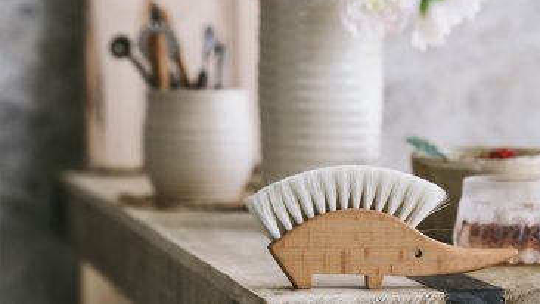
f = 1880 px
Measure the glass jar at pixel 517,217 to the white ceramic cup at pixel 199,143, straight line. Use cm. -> 47 centimetres
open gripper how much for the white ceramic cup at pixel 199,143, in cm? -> I'd put it at 11 centimetres.
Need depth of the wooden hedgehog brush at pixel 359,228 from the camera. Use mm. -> 1435 millimetres, roughly.
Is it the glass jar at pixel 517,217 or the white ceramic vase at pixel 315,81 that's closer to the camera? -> The nearer one is the glass jar.
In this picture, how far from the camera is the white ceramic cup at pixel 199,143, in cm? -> Roughly 190 centimetres.
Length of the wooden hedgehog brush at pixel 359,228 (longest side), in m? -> I'd put the wooden hedgehog brush at pixel 359,228 at 0.21 metres.
